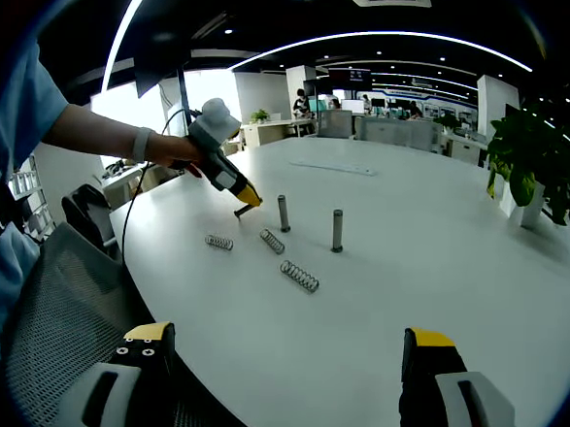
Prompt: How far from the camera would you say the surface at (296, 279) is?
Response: 22.7 cm

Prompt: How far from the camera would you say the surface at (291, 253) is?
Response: 27.7 cm

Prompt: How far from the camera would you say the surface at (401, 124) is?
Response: 95.5 cm

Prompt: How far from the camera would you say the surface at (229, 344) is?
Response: 16.3 cm

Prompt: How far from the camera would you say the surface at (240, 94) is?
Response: 447.3 cm

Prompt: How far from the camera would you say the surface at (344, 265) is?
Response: 24.5 cm

